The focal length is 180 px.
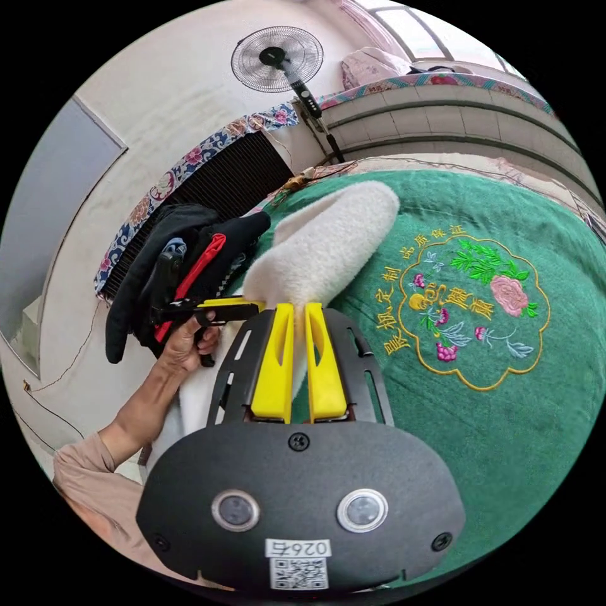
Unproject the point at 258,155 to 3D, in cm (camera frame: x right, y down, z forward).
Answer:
(-26.8, -89.2, 80.6)

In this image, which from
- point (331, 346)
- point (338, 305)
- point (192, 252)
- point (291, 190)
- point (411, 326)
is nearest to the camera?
point (331, 346)

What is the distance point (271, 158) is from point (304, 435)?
126.9 cm

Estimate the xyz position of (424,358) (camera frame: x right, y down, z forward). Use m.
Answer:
(0.149, 0.064, 0.182)

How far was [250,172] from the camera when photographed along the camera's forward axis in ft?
2.745

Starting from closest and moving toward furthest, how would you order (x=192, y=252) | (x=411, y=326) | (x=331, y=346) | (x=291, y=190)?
1. (x=331, y=346)
2. (x=411, y=326)
3. (x=192, y=252)
4. (x=291, y=190)

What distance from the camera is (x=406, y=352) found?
200 millimetres

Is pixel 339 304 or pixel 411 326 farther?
pixel 339 304

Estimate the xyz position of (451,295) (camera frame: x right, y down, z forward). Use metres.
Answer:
(0.205, -0.015, 0.193)

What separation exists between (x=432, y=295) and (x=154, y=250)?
0.578m

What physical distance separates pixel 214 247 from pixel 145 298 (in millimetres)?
242

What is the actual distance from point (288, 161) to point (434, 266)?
1.199 m

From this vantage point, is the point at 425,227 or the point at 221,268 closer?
the point at 425,227

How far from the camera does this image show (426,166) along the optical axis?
13.76 inches

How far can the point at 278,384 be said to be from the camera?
68 millimetres

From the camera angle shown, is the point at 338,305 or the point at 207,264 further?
the point at 207,264

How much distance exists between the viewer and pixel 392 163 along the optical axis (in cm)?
44.1

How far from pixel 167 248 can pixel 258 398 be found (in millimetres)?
435

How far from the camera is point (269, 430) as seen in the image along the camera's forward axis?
47 mm

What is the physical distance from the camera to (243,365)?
7.5cm

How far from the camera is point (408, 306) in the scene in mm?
227

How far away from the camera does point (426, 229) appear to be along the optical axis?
10.37 inches

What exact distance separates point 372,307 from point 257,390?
0.750 feet
